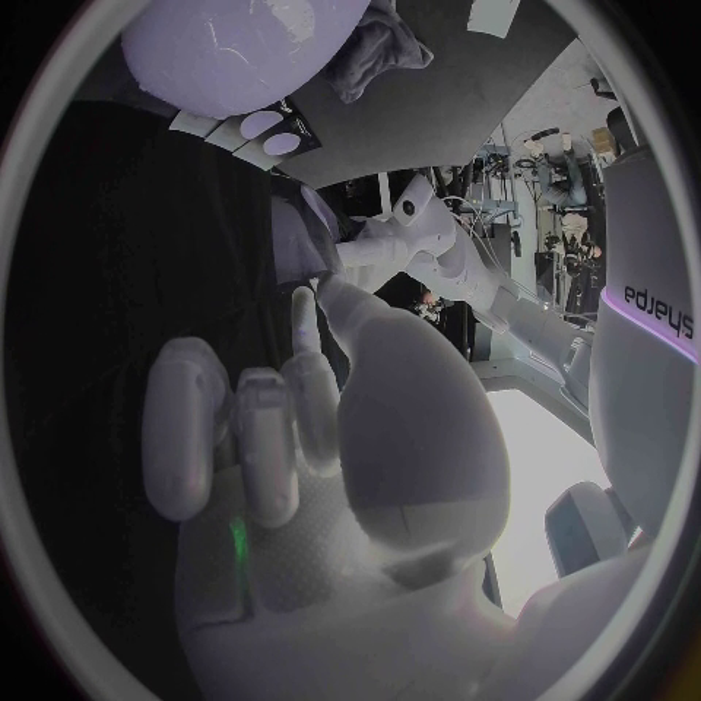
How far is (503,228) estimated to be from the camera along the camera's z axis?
1.073 m

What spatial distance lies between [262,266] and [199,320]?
44.2 centimetres

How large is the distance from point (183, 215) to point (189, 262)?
13.3 cm

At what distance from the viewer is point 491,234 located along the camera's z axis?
115.6 centimetres

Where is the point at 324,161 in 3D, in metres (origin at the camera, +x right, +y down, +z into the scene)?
(-0.060, -0.443, 0.472)

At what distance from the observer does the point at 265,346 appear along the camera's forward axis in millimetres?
946

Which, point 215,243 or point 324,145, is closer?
point 324,145

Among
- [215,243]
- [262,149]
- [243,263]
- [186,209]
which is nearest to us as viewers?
[262,149]

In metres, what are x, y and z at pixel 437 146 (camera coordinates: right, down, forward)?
(0.260, -0.463, 0.406)

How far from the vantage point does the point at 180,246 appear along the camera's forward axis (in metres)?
0.467

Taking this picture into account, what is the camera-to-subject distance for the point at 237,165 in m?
0.668

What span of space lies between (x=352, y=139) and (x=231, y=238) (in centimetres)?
59.2

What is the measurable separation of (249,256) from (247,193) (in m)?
0.260

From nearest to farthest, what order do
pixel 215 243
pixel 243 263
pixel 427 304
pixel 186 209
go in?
1. pixel 186 209
2. pixel 215 243
3. pixel 243 263
4. pixel 427 304

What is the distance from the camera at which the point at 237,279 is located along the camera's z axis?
0.748m

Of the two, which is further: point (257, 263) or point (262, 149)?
point (257, 263)

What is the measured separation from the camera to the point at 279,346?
3.532 feet

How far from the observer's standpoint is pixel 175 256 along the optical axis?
0.457 metres

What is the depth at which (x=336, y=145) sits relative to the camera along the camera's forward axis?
40.2 cm

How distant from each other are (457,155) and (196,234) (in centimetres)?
88.9

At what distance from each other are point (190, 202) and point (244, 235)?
30.6cm

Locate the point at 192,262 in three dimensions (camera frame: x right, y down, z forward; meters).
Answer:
(-0.522, -0.240, 0.521)
